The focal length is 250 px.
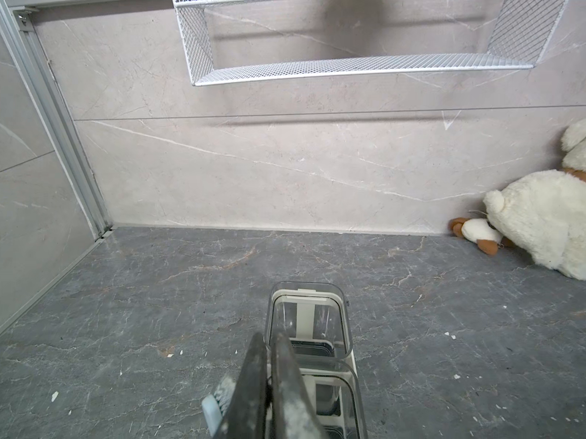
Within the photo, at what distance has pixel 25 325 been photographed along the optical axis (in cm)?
34.2

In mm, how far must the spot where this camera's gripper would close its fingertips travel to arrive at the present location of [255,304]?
301

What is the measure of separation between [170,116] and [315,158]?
11.87 inches

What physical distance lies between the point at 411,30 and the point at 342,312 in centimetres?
40.6

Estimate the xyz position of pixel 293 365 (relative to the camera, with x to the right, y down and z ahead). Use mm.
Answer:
(0, 44, 81)

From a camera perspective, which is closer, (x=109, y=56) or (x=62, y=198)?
(x=109, y=56)

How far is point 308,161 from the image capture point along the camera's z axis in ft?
1.63

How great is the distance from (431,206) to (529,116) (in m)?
0.20

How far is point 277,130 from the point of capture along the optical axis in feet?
1.54

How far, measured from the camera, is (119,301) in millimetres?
382

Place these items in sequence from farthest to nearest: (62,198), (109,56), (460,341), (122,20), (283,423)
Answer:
(62,198) > (109,56) > (122,20) > (460,341) > (283,423)

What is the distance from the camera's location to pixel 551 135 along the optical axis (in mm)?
460

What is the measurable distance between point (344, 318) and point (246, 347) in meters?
0.15

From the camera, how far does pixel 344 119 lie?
45.7 cm

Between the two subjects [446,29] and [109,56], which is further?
[109,56]

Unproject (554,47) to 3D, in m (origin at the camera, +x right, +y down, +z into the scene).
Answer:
(0.388, -0.241, 0.398)

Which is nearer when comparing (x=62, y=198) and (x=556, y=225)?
(x=556, y=225)

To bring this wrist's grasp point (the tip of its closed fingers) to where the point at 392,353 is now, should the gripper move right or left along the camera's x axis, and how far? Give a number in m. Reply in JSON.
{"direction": "right", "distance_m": 0.132}

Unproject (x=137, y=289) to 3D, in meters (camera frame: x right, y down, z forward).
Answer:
(-0.266, 0.112, 0.401)

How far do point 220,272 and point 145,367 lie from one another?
0.561 ft

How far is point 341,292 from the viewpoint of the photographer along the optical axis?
25.8 cm

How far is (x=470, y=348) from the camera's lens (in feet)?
1.10

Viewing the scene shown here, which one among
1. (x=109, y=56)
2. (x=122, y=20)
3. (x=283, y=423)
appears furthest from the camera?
(x=109, y=56)

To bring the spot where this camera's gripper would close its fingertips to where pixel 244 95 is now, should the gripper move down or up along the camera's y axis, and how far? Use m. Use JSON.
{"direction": "up", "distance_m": 0.263}

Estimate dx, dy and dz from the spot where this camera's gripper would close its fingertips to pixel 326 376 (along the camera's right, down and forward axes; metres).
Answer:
(0.035, 0.072, 0.112)

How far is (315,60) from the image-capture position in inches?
16.15

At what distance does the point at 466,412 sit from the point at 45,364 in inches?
19.73
